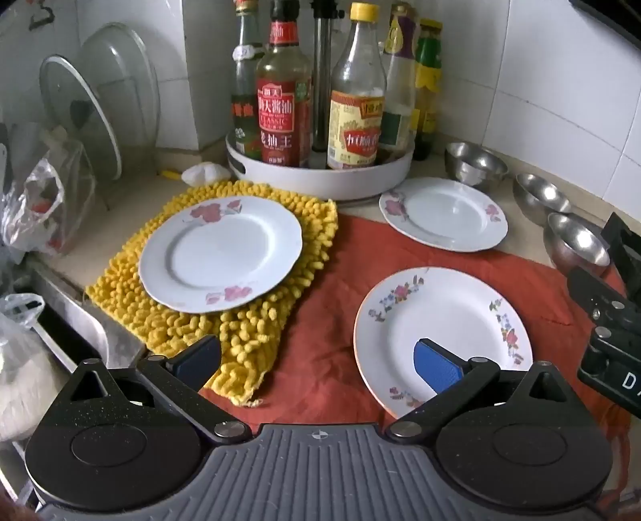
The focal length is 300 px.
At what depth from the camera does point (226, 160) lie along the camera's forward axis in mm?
457

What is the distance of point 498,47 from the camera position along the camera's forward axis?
344 millimetres

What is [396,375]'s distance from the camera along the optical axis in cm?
21.9

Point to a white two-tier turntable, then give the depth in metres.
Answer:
(321, 176), 0.344 metres

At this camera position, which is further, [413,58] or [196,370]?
[413,58]

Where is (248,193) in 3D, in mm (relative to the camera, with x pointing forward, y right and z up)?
(366, -88, 98)

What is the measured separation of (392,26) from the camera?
0.870ft

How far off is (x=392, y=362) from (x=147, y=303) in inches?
8.91

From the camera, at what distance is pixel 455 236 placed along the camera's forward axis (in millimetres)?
333

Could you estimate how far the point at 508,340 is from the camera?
23.5 centimetres

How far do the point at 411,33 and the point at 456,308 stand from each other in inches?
12.71

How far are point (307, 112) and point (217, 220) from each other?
16.5cm

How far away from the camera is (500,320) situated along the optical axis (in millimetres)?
250

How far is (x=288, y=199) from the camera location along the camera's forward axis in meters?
0.350

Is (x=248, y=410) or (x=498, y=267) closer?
(x=248, y=410)

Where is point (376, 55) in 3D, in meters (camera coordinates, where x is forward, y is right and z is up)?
(0.259, 0.063, 0.233)

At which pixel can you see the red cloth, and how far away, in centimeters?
[332,304], 27.1 centimeters

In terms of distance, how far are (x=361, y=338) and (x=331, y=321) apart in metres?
0.033

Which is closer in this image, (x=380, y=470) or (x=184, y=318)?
(x=380, y=470)
